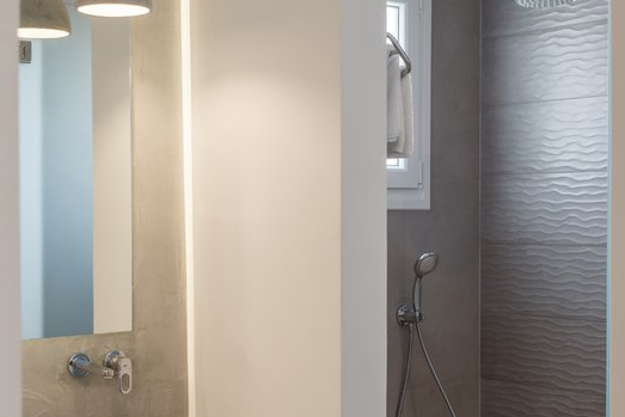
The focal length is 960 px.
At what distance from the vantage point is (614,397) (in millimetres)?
1245

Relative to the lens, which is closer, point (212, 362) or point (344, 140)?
point (344, 140)

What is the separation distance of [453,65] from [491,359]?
119 centimetres

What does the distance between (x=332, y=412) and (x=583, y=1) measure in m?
2.06

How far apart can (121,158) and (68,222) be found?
238 millimetres

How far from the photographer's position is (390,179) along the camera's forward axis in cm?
360

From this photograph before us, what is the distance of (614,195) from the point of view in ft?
4.14

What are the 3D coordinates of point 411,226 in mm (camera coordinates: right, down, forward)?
(379, 69, 3694)

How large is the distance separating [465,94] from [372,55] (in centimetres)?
167

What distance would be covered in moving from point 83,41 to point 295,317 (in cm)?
95

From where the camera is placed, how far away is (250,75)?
253 centimetres

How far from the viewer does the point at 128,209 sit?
266 centimetres

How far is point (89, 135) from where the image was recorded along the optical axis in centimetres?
258

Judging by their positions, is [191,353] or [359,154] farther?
[191,353]

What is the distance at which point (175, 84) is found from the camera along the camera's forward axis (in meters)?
2.75

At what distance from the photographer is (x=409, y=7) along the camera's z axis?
3.70 m

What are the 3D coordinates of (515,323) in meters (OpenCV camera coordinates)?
(0.80, 0.45, 3.80)

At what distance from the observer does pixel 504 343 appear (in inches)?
151

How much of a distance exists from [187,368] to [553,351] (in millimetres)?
1571

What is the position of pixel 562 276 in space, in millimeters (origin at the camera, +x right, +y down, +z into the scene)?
(940, 258, 3665)
